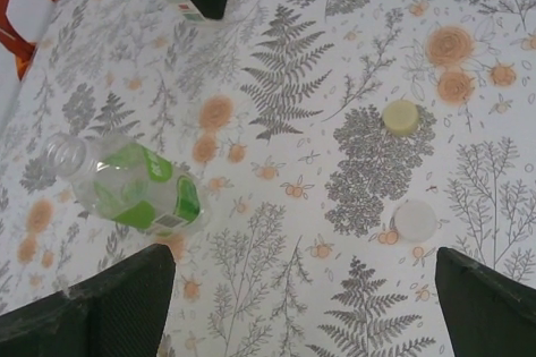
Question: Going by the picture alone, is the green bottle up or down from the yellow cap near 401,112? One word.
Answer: Down.

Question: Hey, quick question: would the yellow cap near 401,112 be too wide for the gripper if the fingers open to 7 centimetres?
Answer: No.

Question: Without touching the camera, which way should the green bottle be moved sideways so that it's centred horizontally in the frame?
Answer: Right.

